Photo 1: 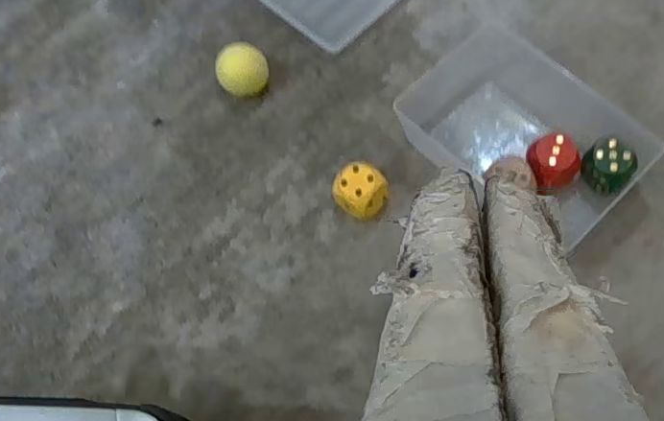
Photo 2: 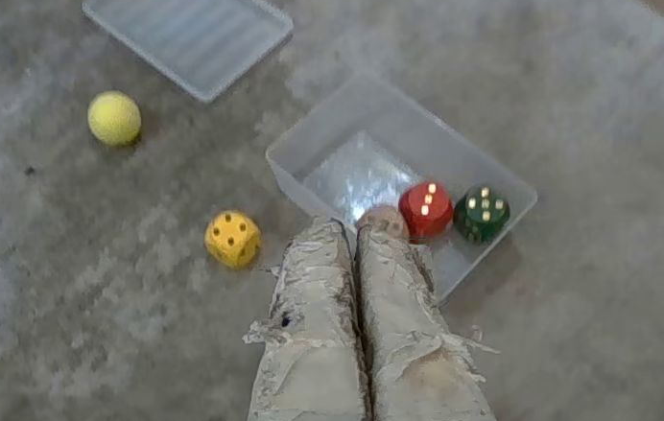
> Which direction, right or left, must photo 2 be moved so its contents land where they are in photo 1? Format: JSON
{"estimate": "right"}
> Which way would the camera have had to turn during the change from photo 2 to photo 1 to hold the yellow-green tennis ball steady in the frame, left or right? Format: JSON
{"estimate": "right"}
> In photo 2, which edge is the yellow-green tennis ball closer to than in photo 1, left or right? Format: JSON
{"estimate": "left"}
